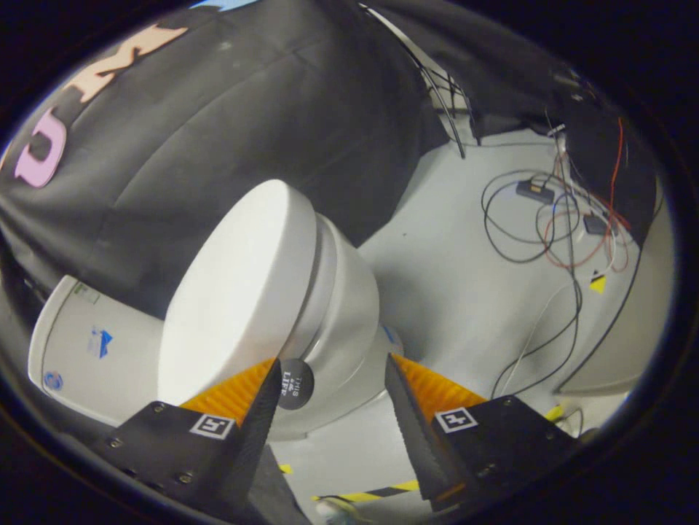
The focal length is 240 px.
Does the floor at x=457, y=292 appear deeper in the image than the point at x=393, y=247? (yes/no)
no
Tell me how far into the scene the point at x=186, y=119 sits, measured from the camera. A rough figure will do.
Estimated at 39 cm.
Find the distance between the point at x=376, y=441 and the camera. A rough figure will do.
About 35 cm.
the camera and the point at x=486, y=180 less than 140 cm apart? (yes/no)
yes
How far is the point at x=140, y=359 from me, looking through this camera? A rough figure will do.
The point at x=140, y=359 sits about 30 cm away.
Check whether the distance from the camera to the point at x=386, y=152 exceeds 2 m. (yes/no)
no
